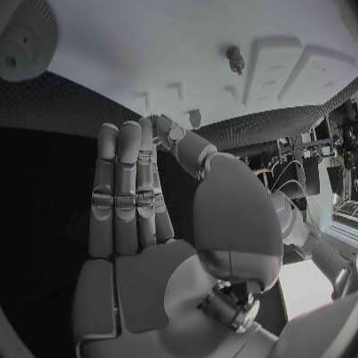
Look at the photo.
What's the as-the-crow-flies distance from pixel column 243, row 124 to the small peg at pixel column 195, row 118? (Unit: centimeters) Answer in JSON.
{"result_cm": 18.2}
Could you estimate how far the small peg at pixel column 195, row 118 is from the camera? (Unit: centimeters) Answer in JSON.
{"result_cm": 18.3}
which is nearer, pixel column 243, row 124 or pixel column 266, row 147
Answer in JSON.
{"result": "pixel column 243, row 124"}
